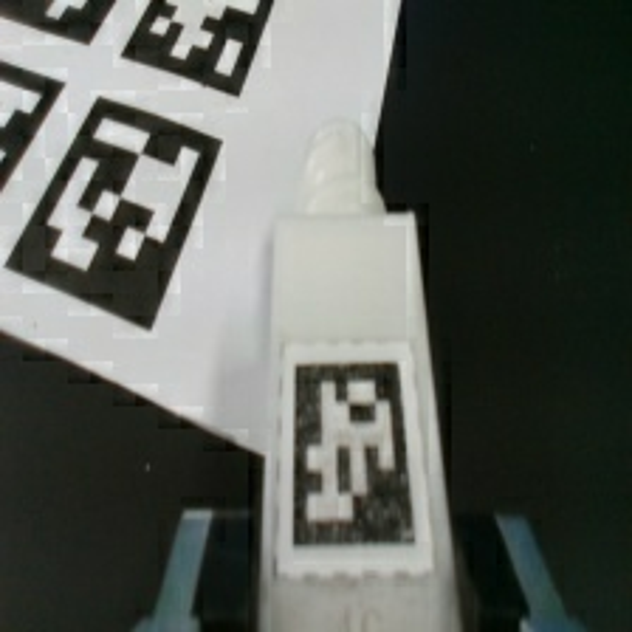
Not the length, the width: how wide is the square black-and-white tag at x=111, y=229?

The width of the square black-and-white tag at x=111, y=229 is 4.6 cm.

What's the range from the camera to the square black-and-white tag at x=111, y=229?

The square black-and-white tag at x=111, y=229 is at a depth of 13.6 cm.

